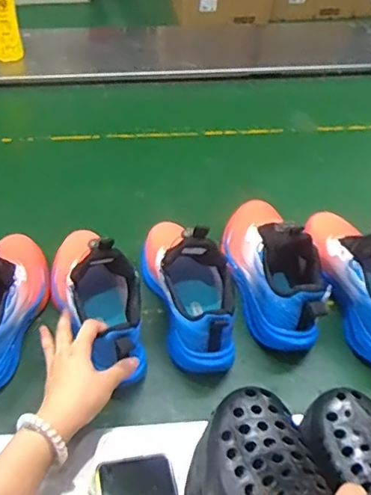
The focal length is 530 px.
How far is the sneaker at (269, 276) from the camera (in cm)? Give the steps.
Opposite edges: (255, 199), (302, 352)
Physical span parallel to the image plane ~ 21.5 cm
Span in the image = sqrt((302 - 255)**2 + (352 - 199)**2) = 160 px
Distance = focal length * physical span / span in the image = 530 * 21.5 / 160 = 71.2 cm
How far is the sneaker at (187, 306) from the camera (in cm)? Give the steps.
Opposite edges: (168, 221), (219, 373)
Physical span parallel to the image plane ~ 19.9 cm
Span in the image = sqrt((219 - 168)**2 + (373 - 221)**2) = 160 px
Distance = focal length * physical span / span in the image = 530 * 19.9 / 160 = 65.9 cm
